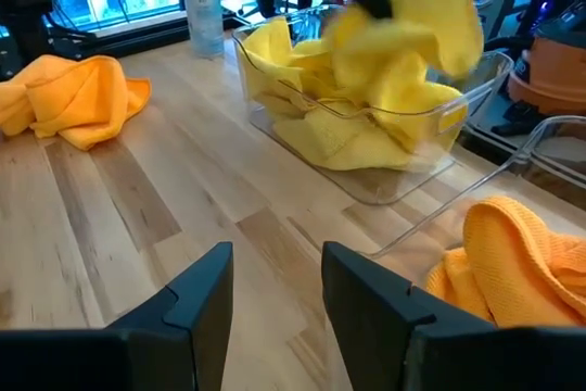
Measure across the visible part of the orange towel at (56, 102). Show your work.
Real span ≈ 10.2 cm
Endpoints: (51, 135), (65, 59)
Span in pixels = √((65 − 51)² + (135 − 59)²) = 77 px
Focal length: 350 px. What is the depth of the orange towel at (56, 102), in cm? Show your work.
Distance = focal length × real span / span in pixels = 350 × 10.2 / 77 = 46.4 cm
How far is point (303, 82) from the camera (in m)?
0.356
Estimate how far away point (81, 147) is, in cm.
42.6
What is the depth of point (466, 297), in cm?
21.6
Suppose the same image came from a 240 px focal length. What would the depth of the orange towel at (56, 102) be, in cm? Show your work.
Distance = focal length × real span / span in pixels = 240 × 10.2 / 77 = 31.8 cm
